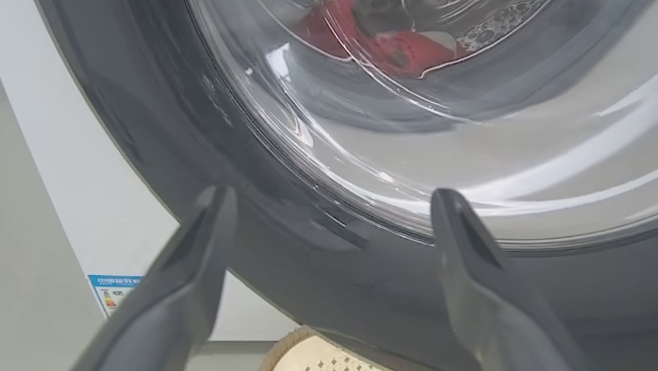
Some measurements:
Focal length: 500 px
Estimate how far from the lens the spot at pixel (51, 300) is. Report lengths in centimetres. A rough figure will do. 59 cm.
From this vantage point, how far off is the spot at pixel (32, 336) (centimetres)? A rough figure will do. 56 cm.
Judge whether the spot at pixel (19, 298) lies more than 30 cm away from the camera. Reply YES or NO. YES.
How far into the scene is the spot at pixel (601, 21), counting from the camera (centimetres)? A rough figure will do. 31 cm.
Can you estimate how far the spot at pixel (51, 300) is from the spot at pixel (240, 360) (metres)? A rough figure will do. 0.24 m.
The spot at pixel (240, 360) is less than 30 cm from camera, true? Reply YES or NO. NO.
